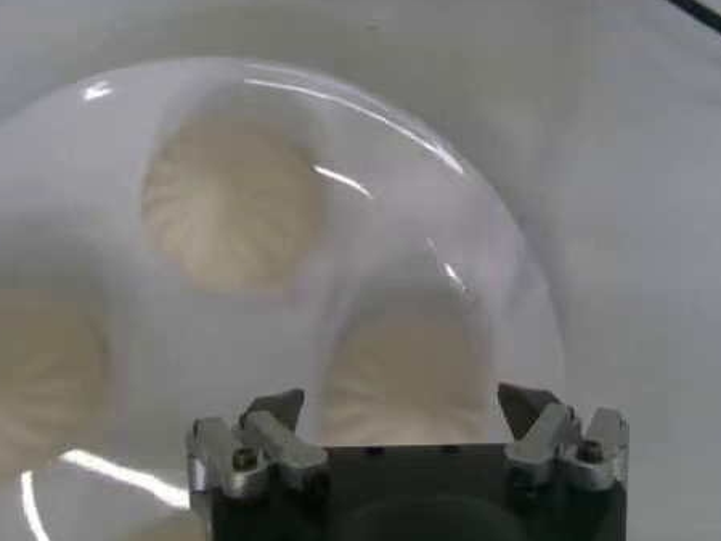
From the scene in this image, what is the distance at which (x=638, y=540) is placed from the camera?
0.866 feet

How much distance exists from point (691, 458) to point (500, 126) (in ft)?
0.68

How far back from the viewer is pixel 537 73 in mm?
291

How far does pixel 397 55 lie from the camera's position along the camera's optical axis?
28.8 centimetres

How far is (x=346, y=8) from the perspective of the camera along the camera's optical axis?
0.950 feet

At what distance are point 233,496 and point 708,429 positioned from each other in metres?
0.26

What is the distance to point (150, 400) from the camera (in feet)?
0.85

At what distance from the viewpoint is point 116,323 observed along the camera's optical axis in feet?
0.85

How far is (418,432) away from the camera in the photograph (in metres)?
0.26

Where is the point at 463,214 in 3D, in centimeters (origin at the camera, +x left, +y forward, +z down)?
(-5.3, 27.2, -2.9)

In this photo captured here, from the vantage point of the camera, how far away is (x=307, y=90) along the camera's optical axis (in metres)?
0.27

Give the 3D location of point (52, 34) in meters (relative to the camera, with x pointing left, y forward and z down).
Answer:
(0.155, 0.279, -0.119)

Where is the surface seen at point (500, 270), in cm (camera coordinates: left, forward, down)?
(-7.2, 27.1, 0.0)

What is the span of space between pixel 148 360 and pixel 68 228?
73 millimetres

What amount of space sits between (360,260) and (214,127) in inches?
3.84

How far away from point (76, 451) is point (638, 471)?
27.9 cm

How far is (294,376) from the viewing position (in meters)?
0.26

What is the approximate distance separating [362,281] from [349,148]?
68mm
